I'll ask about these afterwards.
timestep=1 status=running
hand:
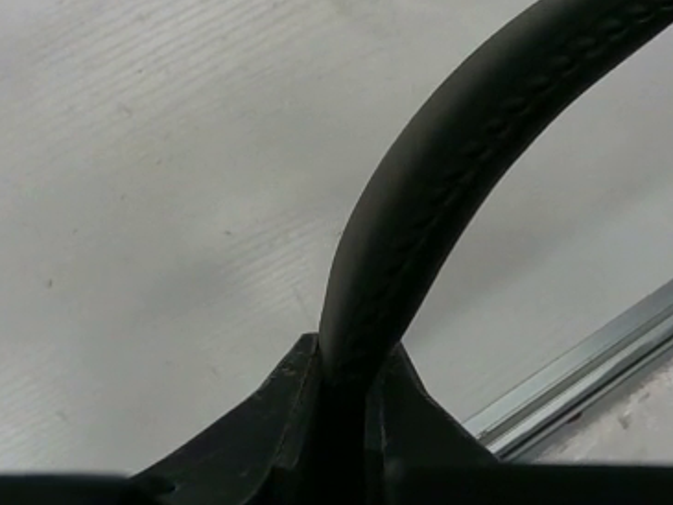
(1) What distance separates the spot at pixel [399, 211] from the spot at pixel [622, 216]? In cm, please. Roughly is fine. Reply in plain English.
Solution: Estimated: 30 centimetres.
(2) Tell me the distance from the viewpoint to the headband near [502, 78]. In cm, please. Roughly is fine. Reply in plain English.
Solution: It's roughly 10 centimetres from the lens.
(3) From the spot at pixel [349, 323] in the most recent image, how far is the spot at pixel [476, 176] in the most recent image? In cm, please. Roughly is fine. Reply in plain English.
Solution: Roughly 3 centimetres in a straight line.
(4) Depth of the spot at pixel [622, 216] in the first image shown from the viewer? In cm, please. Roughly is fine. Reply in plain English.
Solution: Roughly 37 centimetres from the viewpoint.
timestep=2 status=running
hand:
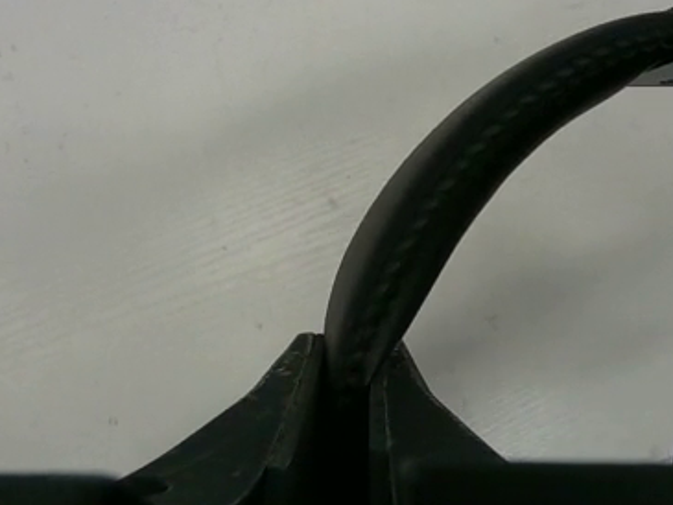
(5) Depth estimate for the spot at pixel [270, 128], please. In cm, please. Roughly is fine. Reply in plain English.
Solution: The depth is 40 centimetres.
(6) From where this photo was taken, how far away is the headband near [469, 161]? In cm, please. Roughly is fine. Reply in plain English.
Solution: The headband near [469, 161] sits about 11 centimetres away.
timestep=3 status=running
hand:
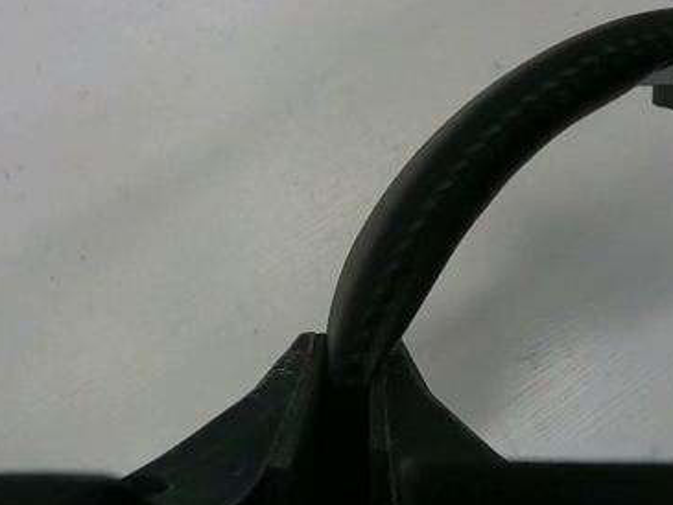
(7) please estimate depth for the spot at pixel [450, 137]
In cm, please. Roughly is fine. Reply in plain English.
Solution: It's 12 centimetres away.
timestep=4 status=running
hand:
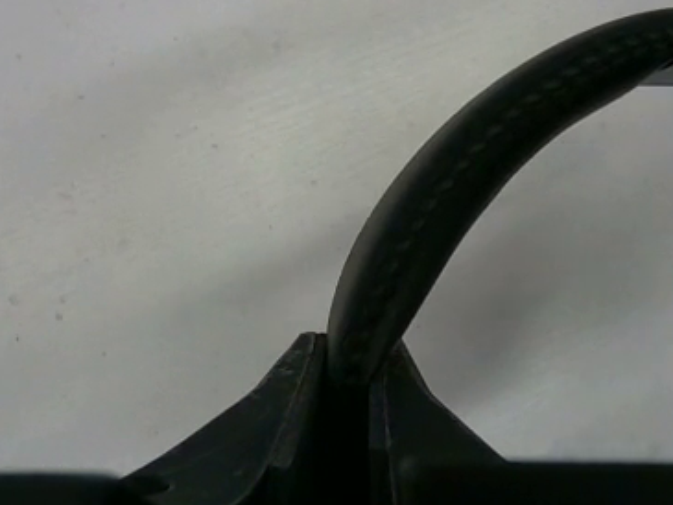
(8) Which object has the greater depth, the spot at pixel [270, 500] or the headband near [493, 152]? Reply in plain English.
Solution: It would be the headband near [493, 152].
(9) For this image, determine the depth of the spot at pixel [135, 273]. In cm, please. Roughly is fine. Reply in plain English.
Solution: Roughly 31 centimetres.
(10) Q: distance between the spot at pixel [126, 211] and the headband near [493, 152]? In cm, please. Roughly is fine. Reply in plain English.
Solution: It's about 22 centimetres.
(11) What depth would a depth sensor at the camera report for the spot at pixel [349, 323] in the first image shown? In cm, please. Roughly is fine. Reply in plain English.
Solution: Close to 11 centimetres.
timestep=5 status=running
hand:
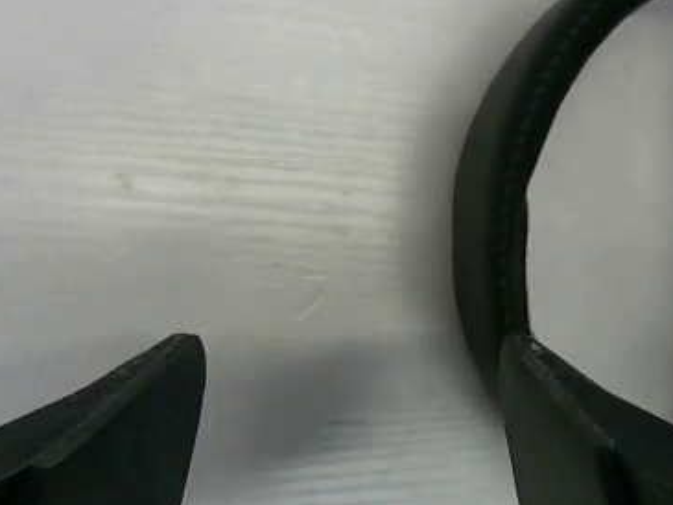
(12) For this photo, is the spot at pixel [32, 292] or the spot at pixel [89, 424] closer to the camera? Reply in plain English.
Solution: That's the spot at pixel [89, 424].
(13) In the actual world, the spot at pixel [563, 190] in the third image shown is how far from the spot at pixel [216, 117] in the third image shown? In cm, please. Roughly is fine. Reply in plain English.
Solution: It comes to 20 centimetres.
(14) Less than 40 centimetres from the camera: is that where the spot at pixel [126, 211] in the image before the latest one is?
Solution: Yep.
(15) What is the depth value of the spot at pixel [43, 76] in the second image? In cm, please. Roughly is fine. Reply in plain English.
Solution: The depth is 39 centimetres.
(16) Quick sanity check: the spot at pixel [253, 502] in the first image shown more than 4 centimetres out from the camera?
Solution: Yep.
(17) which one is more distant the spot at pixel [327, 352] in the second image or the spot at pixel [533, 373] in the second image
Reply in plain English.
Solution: I think the spot at pixel [533, 373] in the second image.
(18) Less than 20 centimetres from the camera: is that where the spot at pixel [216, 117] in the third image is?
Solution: Nope.
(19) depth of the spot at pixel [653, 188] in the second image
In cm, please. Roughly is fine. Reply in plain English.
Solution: Depth: 43 centimetres.
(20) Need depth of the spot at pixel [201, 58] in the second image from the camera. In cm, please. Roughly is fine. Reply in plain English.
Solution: I'd say 41 centimetres.
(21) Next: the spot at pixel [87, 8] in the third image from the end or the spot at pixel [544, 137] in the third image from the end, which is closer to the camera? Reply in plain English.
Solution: That's the spot at pixel [544, 137] in the third image from the end.
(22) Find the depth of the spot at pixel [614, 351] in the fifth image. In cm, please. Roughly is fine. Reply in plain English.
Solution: The depth is 20 centimetres.
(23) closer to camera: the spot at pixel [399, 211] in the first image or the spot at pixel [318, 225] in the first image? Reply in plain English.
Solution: The nearer one is the spot at pixel [399, 211] in the first image.
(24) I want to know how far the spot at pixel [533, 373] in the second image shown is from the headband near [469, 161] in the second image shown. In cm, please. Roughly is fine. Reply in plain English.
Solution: My estimate is 31 centimetres.
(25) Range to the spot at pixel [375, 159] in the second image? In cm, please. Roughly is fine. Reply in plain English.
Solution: Maybe 41 centimetres.
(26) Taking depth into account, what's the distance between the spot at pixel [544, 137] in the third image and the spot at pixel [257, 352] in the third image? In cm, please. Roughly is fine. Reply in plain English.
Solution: About 29 centimetres.
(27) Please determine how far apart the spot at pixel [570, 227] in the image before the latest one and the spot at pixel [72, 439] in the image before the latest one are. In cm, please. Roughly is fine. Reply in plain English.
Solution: Roughly 24 centimetres.
